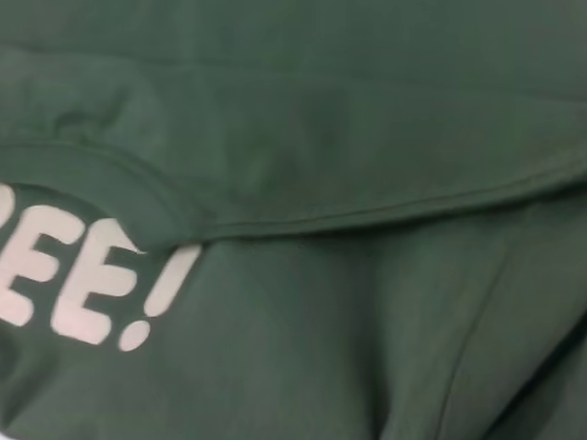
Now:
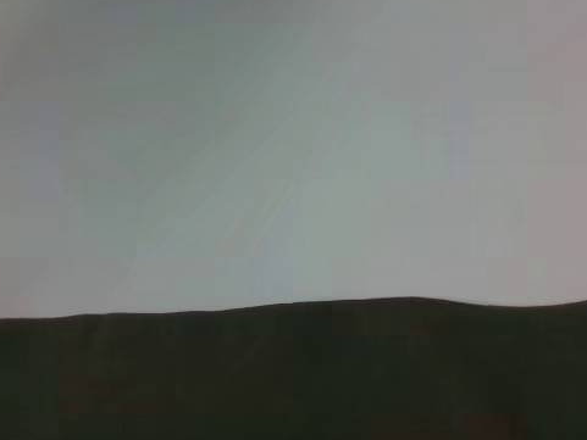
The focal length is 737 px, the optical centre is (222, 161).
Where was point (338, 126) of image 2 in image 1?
out of view
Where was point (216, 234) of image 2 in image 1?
out of view
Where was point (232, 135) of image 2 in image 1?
out of view
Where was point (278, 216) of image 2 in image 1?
out of view
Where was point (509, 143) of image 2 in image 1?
out of view
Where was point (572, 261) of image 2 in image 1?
out of view
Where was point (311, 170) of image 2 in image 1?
out of view
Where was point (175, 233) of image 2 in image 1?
out of view
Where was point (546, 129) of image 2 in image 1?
out of view
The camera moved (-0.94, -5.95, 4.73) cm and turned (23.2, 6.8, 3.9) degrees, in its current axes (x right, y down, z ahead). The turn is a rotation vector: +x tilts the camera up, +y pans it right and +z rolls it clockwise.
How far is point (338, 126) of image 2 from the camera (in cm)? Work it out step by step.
In image 1: out of view, so can't triangulate
Depth by eye: about 49.8 cm
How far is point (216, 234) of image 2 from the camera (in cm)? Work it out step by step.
In image 1: out of view, so can't triangulate
Depth by eye: about 44.6 cm
